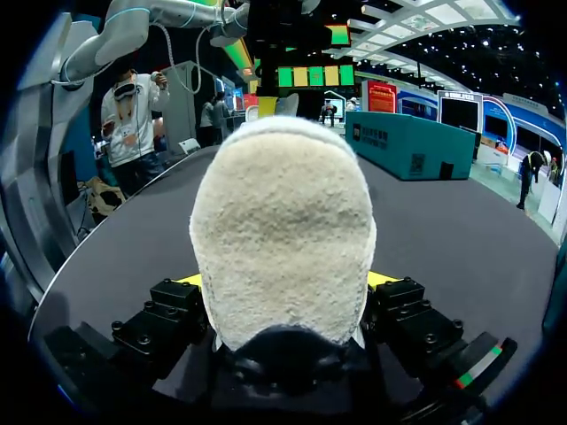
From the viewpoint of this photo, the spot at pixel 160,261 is 162 mm away.
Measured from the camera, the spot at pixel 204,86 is 3995 mm away.
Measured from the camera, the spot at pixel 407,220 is 214 mm away.
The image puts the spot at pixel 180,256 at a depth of 173 mm.
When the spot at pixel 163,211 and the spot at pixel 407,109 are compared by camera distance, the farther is the spot at pixel 407,109.
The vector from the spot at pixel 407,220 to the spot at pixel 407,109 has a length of 6268 mm.
